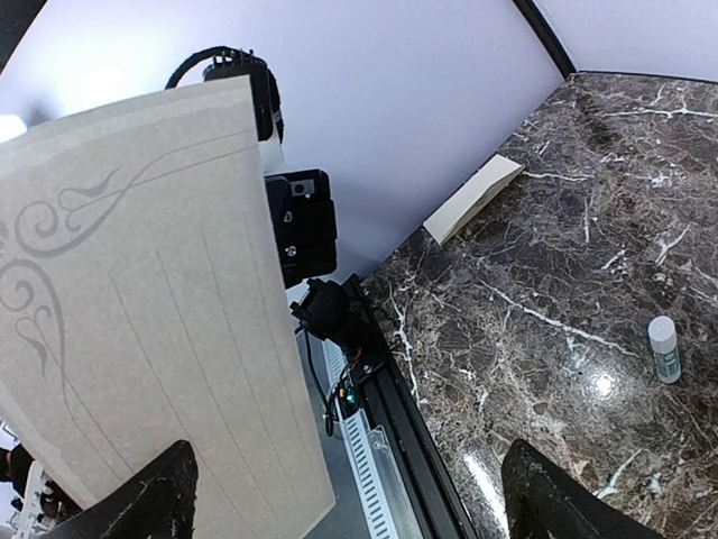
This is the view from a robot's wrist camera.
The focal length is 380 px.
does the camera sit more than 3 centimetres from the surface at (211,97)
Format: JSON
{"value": true}
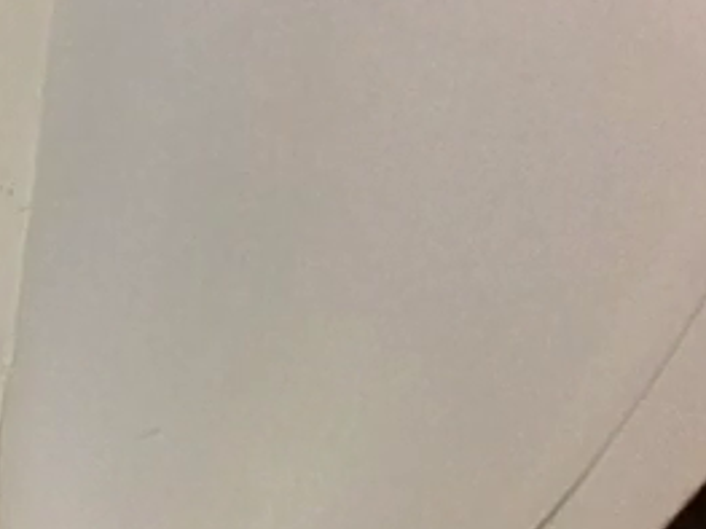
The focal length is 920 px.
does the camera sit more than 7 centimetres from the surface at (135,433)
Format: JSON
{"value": true}
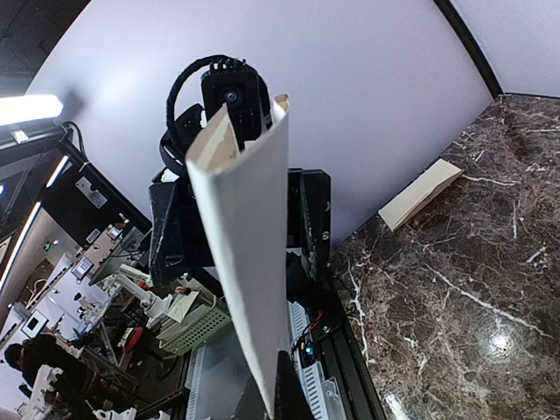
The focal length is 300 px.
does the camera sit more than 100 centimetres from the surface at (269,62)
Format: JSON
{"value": false}
